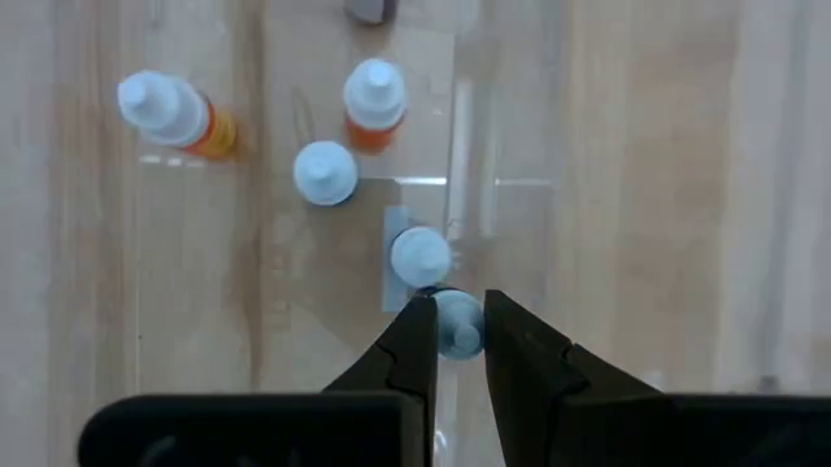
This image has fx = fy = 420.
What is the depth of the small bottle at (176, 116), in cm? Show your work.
True span ≈ 1.7 cm
Edges: (168, 146), (186, 82)
Span in the image = √((186 − 168)² + (146 − 82)²) = 66 px
Distance from the camera = focal length × true span ÷ span in the image = 420 × 1.7 ÷ 66 = 10.8 cm
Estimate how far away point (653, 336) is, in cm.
17.2
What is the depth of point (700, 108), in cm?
17.0
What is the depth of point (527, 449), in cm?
7.1
